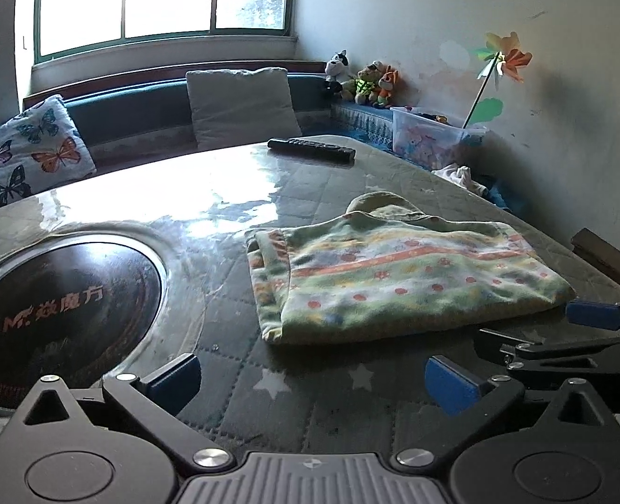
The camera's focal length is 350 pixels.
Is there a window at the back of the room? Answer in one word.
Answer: Yes
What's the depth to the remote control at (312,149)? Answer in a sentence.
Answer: From the look of it, the remote control at (312,149) is 2.1 feet from the camera.
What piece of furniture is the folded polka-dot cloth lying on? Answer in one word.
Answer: Table
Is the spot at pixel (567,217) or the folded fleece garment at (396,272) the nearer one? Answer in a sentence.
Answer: Depth-wise, of the spot at pixel (567,217) and the folded fleece garment at (396,272), the nearer is the folded fleece garment at (396,272).
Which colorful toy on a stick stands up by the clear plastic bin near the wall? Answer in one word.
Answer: Pinwheel
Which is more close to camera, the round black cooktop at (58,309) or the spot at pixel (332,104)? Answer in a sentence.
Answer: Of the round black cooktop at (58,309) and the spot at pixel (332,104), nearest the camera position is the round black cooktop at (58,309).
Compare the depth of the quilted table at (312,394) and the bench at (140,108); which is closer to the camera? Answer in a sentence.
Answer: Of the bench at (140,108) and the quilted table at (312,394), the one nearer the lens is the quilted table.
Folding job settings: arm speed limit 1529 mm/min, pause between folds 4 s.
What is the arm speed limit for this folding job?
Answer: The arm speed limit is 1529 mm/min.
